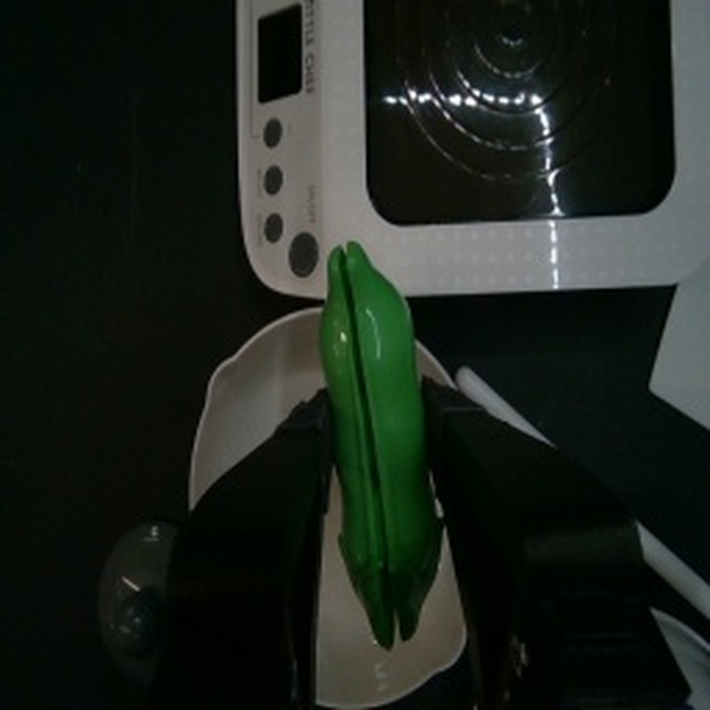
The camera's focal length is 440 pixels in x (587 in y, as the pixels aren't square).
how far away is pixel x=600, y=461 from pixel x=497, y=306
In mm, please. 72
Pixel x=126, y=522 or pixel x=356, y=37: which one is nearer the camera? pixel x=356, y=37
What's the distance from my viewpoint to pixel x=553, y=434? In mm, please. 203
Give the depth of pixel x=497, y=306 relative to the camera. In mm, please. 208
